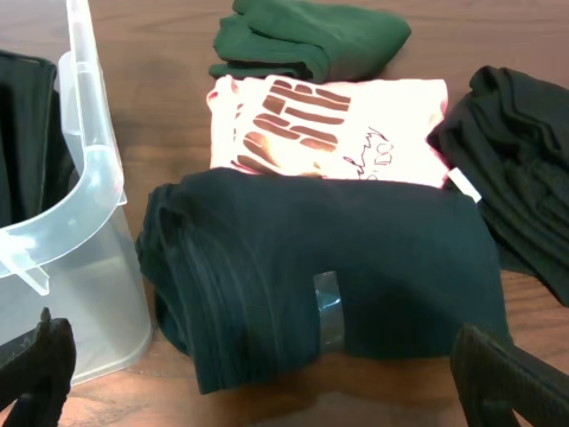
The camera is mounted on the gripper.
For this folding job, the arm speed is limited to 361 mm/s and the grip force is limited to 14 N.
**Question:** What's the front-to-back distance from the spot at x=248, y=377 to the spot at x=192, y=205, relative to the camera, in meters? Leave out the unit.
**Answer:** 0.035

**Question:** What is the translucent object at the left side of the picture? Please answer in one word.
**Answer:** Bin

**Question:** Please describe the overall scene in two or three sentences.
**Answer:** Several folded fabric items, mostly dark or green with one pale pink piece bearing a printed design, lie on a brown wooden surface. A translucent plastic container holding something dark stands at the left. Dark gripper tips are visible at the lower left and lower right edges.

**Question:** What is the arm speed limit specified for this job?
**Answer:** The arm speed limit is 361 mm/s.

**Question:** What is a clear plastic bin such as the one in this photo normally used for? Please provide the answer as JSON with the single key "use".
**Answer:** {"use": "storing and carrying items"}

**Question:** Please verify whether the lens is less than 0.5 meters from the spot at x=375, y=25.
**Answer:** Yes

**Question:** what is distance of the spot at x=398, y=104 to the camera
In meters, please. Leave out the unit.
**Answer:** 0.297

